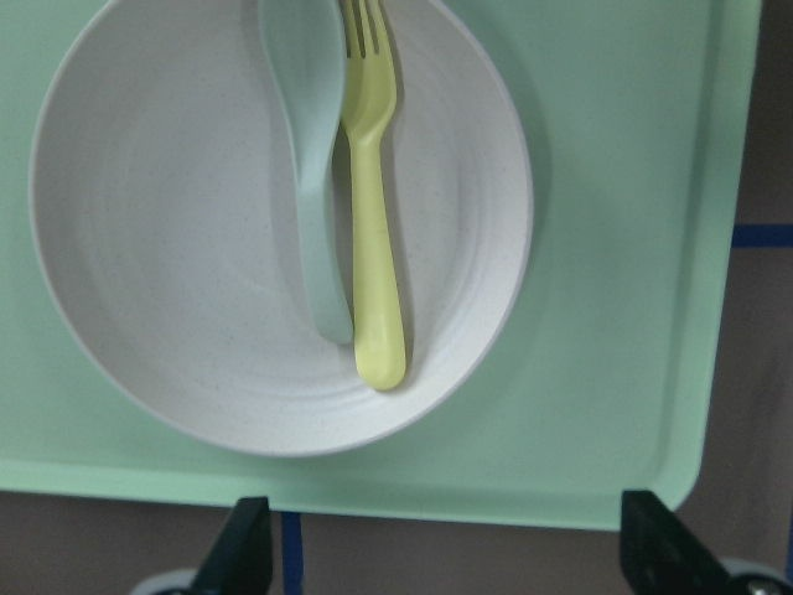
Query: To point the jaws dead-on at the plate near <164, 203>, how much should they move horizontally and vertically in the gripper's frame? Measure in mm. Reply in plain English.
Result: The sideways and vertical offset from the gripper's axis to the plate near <164, 203> is 115 mm to the left and 89 mm up.
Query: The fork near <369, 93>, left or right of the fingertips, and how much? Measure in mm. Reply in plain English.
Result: The side offset from the fingertips to the fork near <369, 93> works out to 25 mm to the left.
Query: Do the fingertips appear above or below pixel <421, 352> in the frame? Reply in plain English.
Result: In the frame, the fingertips are below pixel <421, 352>.
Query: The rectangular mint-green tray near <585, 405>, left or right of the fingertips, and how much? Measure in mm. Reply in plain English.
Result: The side offset from the fingertips to the rectangular mint-green tray near <585, 405> works out to 72 mm to the right.
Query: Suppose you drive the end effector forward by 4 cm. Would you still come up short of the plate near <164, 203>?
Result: Yep
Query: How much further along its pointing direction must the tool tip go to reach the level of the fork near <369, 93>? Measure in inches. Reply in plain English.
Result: Ignoring sideways offset, the fork near <369, 93> is ahead of the fingertips along the approach axis by 3.4 in.
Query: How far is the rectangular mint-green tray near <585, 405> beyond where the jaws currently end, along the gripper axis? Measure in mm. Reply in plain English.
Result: The axial distance from the jaws to the rectangular mint-green tray near <585, 405> is 102 mm.
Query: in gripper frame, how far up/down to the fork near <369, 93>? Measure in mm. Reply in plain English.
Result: The gripper's vertical error to the fork near <369, 93>, expressed in its own frame, is 133 mm up.
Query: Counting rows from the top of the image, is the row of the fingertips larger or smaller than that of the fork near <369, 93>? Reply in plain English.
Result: The row number is larger for the fingertips.
